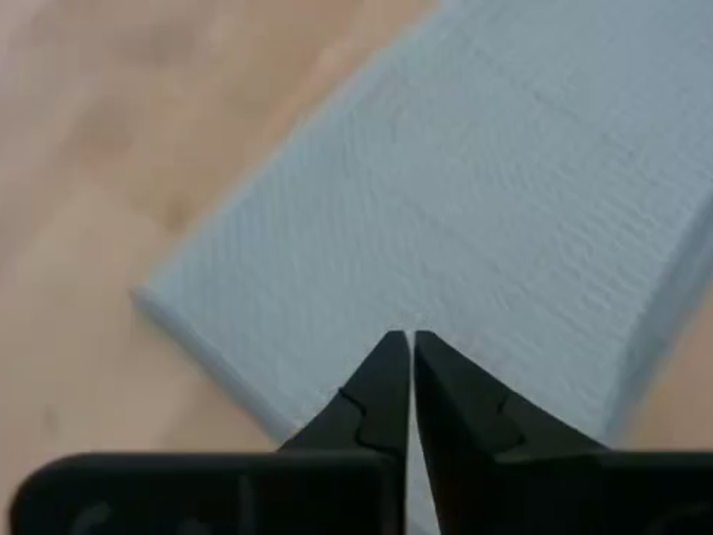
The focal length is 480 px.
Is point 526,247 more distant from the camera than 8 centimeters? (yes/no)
Yes.

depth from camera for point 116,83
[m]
0.234 meters.

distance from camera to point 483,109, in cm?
23.2 centimeters.

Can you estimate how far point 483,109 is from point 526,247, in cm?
7.5 centimeters.

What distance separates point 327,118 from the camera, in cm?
22.8 centimeters.

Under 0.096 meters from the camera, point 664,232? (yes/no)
No.

